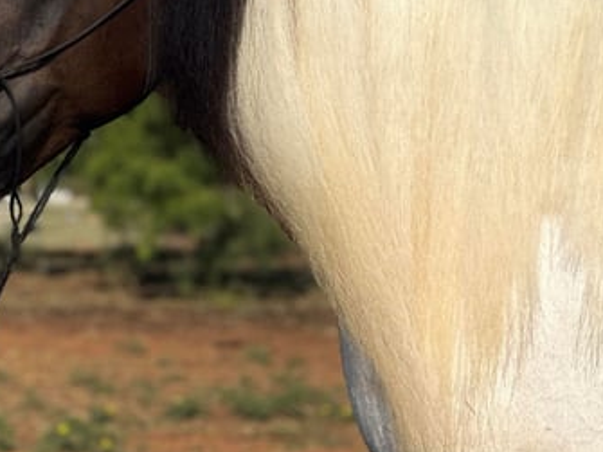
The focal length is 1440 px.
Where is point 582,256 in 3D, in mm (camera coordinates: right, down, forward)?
(427, 46, 2192)

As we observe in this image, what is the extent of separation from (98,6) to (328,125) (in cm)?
43

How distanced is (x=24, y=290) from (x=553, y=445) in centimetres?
1446

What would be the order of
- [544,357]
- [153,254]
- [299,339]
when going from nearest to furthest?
[544,357], [299,339], [153,254]

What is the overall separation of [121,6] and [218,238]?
12.8 metres

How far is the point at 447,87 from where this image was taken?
2251 mm

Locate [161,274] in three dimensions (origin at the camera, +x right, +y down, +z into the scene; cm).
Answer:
(-158, 54, 1627)

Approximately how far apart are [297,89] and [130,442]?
680 cm

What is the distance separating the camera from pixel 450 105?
2250 millimetres

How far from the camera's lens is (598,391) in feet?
7.04

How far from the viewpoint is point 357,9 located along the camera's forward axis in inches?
89.4

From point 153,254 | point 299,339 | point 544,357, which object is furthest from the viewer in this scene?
point 153,254

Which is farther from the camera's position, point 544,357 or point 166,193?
point 166,193

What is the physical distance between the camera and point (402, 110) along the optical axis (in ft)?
7.44

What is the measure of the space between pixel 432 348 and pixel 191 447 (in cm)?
662

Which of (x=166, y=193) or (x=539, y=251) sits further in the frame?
(x=166, y=193)

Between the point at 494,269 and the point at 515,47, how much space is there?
1.14 ft

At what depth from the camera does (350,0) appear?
2.27 meters

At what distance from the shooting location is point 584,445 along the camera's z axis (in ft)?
7.03

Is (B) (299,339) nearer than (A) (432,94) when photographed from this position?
No

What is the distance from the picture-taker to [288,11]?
2.29 metres

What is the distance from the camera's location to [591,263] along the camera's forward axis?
218 centimetres

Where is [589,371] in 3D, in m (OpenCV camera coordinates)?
(0.43, 0.22, 2.15)
